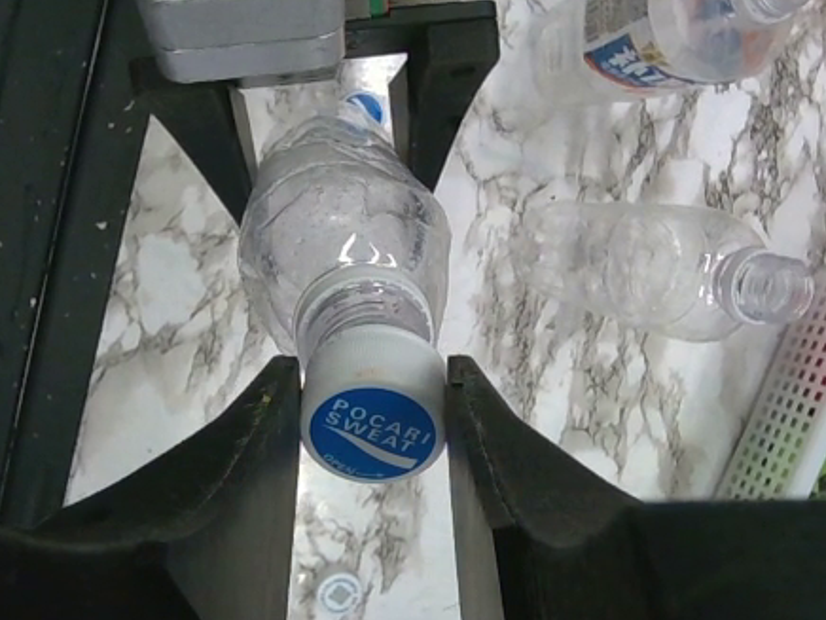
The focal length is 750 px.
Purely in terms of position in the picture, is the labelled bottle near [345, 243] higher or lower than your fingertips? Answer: Higher.
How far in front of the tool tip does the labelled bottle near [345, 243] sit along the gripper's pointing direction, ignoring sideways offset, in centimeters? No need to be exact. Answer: Approximately 4 centimeters.
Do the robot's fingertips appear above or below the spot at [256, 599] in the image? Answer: Above.
